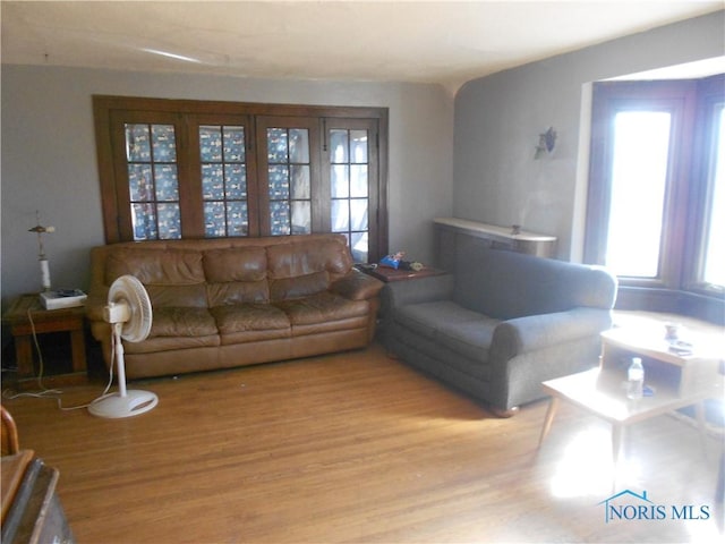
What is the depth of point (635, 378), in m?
2.613
